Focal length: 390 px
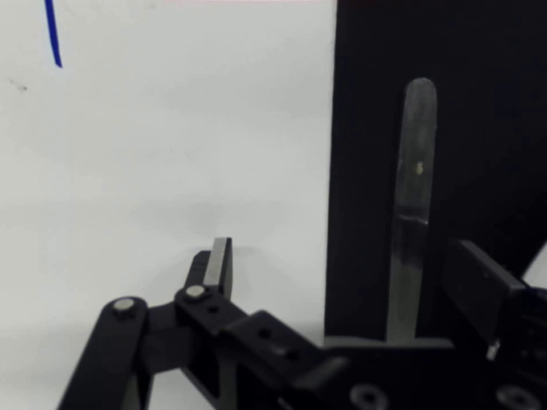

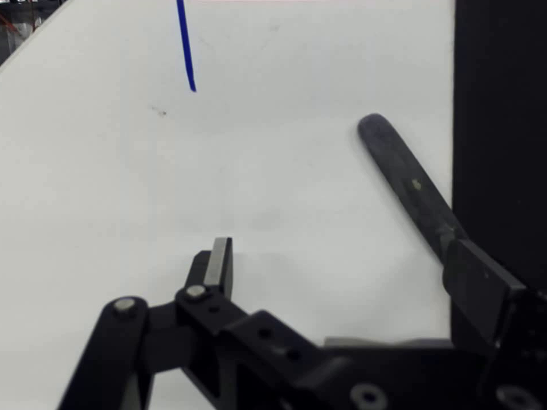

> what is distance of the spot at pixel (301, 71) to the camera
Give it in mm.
156 mm
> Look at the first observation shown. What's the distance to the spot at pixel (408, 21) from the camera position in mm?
148 mm
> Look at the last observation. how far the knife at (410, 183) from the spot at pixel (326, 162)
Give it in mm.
34 mm
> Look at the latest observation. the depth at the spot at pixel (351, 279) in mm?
171 mm
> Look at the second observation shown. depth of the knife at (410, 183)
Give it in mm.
158 mm
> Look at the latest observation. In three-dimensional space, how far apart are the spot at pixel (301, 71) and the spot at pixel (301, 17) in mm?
20 mm
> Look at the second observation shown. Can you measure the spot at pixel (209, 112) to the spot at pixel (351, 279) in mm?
94 mm
